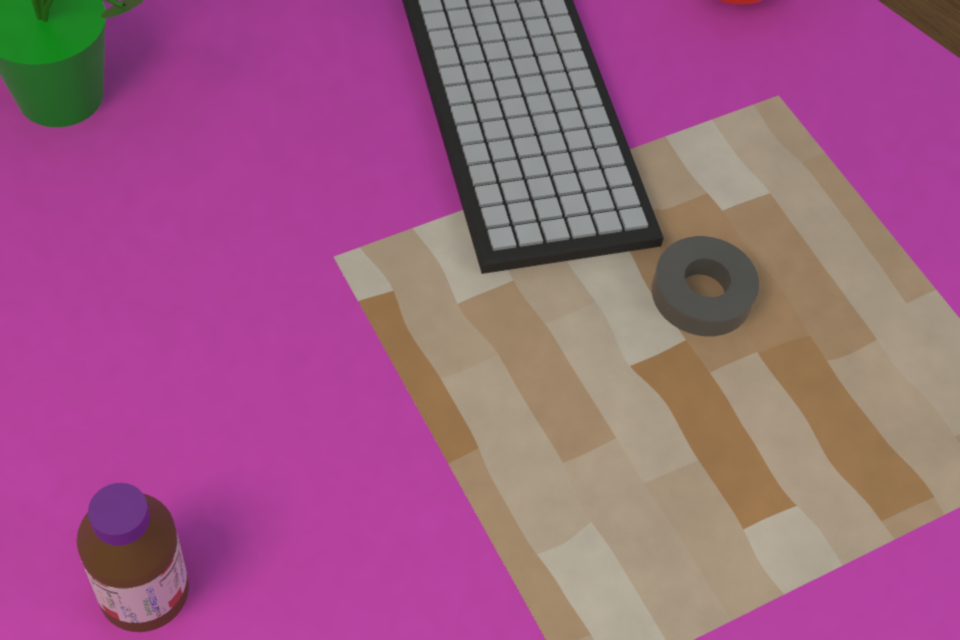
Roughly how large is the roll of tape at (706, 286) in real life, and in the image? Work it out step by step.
Actual span: about 6.9 cm
Endpoints: (656, 270), (754, 302)
Span in the image = sqrt((754 - 656)^2 + (302 - 270)^2) = 103 px
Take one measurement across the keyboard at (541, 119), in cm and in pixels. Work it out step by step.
Actual span: about 13.2 cm
Endpoints: (445, 148), (610, 100)
Span in the image = sqrt((610 - 445)^2 + (148 - 100)^2) = 172 px
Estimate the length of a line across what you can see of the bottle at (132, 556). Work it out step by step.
Actual span: about 5.0 cm
Endpoints: (85, 568), (179, 545)
Span in the image = sqrt((179 - 85)^2 + (568 - 545)^2) = 97 px
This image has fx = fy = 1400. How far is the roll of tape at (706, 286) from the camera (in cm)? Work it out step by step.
Depth = focal length * actual span / span in the image = 1400 * 6.9 / 103 = 93.8 cm
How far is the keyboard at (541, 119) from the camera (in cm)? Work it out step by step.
Depth = focal length * actual span / span in the image = 1400 * 13.2 / 172 = 107.4 cm
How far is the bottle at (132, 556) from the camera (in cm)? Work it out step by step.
Depth = focal length * actual span / span in the image = 1400 * 5.0 / 97 = 72.2 cm
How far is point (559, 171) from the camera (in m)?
0.993
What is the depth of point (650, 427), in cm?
90.3
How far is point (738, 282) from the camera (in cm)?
94.8
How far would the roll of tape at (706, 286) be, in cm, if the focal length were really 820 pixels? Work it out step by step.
Depth = focal length * actual span / span in the image = 820 * 6.9 / 103 = 54.9 cm
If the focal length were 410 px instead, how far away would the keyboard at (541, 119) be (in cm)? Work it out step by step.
Depth = focal length * actual span / span in the image = 410 * 13.2 / 172 = 31.5 cm
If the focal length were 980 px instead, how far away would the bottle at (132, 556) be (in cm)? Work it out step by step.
Depth = focal length * actual span / span in the image = 980 * 5.0 / 97 = 50.5 cm
